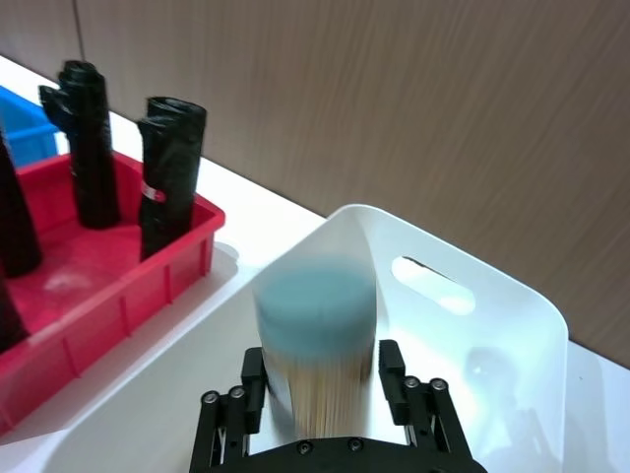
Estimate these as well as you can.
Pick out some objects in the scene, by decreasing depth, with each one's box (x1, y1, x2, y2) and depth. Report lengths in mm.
blue plastic basket: [0, 87, 58, 168], 398 mm
red plastic basket: [0, 154, 224, 435], 350 mm
white plastic bin: [45, 205, 568, 473], 331 mm
black plastic bag roll: [39, 61, 120, 229], 329 mm
black plastic bag roll: [138, 98, 207, 260], 297 mm

